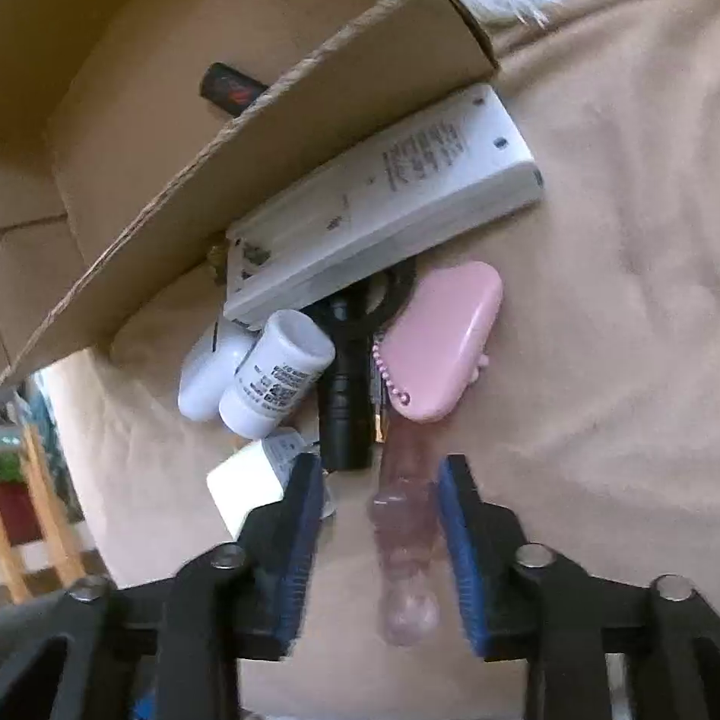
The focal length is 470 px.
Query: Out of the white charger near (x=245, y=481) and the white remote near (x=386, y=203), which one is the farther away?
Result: the white charger
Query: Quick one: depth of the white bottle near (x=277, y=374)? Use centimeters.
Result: approximately 14.9 cm
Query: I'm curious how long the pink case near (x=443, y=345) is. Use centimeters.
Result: approximately 5.3 cm
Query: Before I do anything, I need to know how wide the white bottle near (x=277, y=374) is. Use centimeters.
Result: approximately 2.4 cm
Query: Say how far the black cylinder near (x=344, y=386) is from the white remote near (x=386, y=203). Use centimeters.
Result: approximately 6.3 cm
